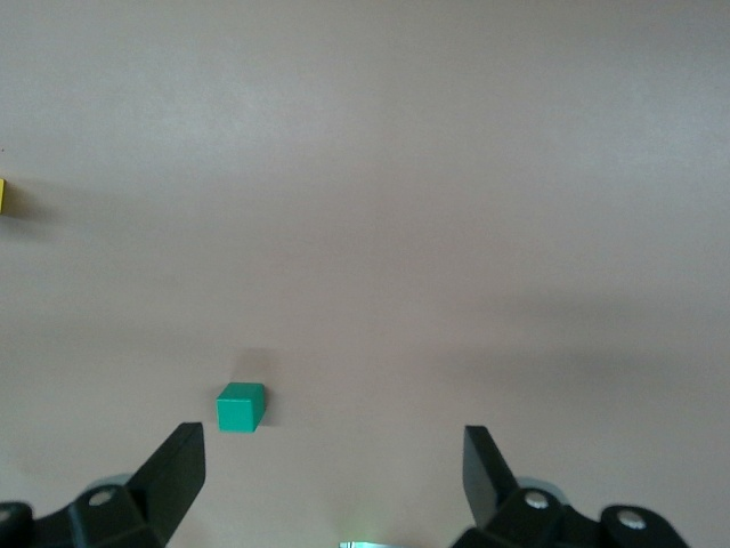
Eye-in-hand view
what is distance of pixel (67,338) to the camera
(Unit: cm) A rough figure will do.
63 cm
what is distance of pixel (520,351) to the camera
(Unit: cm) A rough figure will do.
59 cm
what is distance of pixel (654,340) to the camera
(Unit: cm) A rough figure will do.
58 cm
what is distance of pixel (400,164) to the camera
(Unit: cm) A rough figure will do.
55 cm
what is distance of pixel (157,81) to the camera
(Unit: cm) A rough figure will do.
54 cm
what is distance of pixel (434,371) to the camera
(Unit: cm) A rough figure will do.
60 cm
